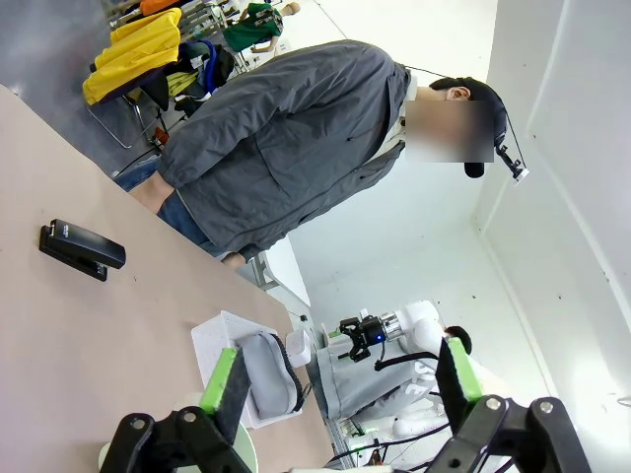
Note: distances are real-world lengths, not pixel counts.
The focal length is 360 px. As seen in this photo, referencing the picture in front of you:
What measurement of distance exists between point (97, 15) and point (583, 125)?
3.425 m

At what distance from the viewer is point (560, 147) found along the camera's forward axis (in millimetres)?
1775

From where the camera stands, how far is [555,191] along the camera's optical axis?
6.530 feet

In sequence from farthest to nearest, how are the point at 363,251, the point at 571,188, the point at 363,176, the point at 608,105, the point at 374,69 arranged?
the point at 363,251, the point at 571,188, the point at 608,105, the point at 363,176, the point at 374,69

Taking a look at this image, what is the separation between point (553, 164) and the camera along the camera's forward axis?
1.912 m

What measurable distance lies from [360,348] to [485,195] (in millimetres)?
2639

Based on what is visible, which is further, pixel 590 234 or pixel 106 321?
pixel 590 234

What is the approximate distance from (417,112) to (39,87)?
1.806 metres

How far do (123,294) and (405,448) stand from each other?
2928mm

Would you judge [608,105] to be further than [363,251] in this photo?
No

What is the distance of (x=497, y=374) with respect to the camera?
114.12 inches

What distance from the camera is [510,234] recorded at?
287.7cm

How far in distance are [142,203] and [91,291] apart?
31.6 centimetres

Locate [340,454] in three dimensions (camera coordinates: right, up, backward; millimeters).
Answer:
(138, -1183, -1744)

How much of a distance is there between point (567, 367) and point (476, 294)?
119.9 cm

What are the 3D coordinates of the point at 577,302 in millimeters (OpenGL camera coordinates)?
(1882, -432, -2065)

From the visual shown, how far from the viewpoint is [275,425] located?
76.3cm

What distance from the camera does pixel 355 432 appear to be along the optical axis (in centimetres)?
212.0

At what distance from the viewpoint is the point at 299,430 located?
883mm

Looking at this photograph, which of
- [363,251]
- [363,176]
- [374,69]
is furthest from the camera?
[363,251]

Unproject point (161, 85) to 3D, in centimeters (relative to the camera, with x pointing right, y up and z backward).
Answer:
(-100.5, 101.9, -201.9)

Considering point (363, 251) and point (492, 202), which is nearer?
point (492, 202)

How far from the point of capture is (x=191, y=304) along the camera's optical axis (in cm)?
65.7
